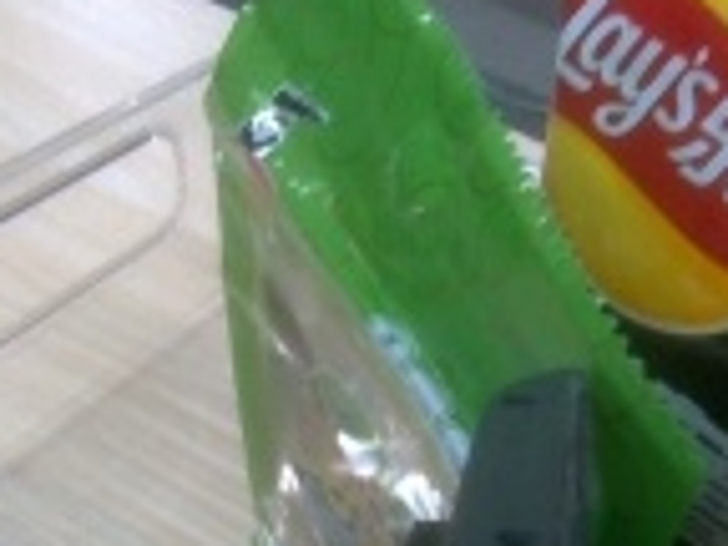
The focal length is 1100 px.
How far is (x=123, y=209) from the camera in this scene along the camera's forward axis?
0.370 m

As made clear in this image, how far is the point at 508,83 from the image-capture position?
1.595 metres

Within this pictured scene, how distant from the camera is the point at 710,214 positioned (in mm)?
137

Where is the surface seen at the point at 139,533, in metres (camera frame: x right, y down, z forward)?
(-0.052, 0.063, 0.276)

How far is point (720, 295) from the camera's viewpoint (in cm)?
13.6

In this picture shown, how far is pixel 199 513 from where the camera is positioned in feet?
0.921

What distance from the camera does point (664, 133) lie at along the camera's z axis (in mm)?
143

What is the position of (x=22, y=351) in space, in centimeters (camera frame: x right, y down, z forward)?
(-8.9, 2.2, 32.1)

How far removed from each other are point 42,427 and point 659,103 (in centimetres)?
20.7

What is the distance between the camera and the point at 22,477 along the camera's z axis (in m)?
0.287

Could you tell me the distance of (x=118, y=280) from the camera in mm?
344

